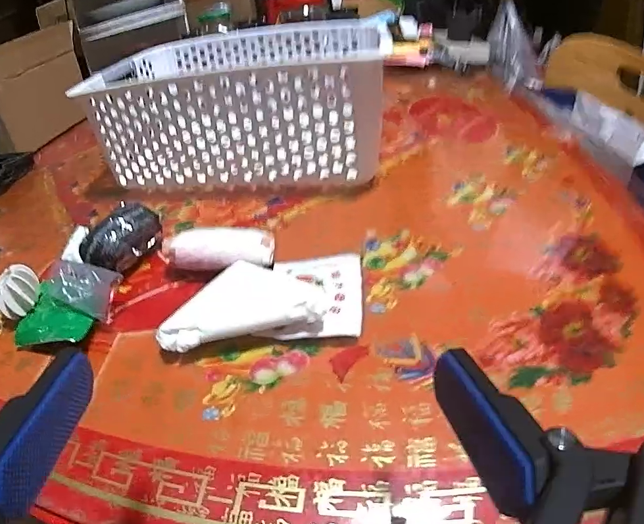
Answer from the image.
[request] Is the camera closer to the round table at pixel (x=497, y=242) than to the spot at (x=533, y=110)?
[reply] yes
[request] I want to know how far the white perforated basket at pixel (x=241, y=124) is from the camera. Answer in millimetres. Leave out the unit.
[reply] 305
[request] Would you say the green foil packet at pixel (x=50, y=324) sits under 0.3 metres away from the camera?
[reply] yes
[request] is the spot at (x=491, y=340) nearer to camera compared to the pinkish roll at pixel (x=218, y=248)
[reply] yes
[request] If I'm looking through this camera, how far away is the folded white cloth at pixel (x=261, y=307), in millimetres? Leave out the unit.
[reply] 226
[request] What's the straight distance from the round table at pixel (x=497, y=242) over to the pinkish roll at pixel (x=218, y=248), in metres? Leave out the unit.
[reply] 0.21
